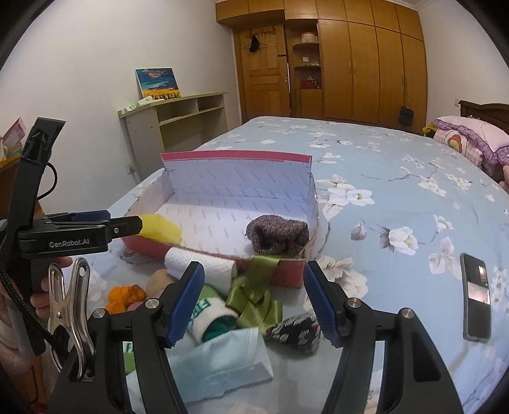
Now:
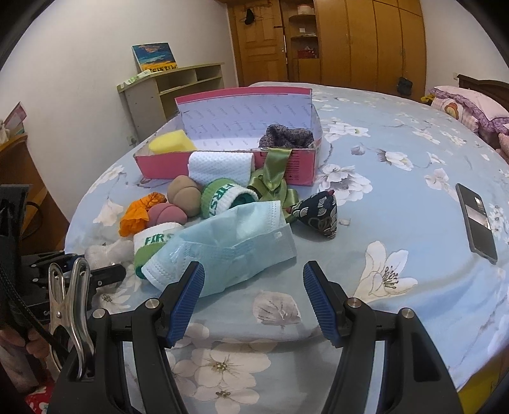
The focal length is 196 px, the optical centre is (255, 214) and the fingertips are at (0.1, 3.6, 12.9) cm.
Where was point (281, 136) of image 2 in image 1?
[269, 238]
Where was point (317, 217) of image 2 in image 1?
[297, 345]
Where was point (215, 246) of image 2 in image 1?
[189, 377]
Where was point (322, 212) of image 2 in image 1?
[302, 342]
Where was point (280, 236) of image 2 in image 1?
[254, 369]
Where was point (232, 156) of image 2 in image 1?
[212, 260]
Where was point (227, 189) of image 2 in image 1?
[203, 307]
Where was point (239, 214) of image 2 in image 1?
[214, 347]
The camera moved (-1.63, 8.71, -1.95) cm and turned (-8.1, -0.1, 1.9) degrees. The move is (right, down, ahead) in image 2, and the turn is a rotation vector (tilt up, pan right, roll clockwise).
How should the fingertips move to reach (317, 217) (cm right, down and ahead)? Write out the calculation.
In image 1: (297, 345)
Lens distortion: too large to triangulate
Estimated depth: about 17.2 cm
Right of the camera: about 5.7 cm
Down from the camera: about 0.3 cm
Offset = (right, down, depth) - fingertips = (5.7, 0.3, 17.2) - (0.1, 3.6, 12.9) = (5.6, -3.3, 4.3) cm
Between the fingers? no
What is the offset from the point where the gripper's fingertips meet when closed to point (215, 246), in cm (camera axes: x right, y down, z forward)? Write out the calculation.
In image 1: (189, 377)
Lens distortion: too large to triangulate
Estimated depth: about 14.1 cm
Right of the camera: about -3.0 cm
Down from the camera: about 2.4 cm
Offset = (right, down, depth) - fingertips = (-3.0, 2.4, 14.1) - (0.1, 3.6, 12.9) = (-3.1, -1.2, 1.2) cm
Between the fingers? maybe
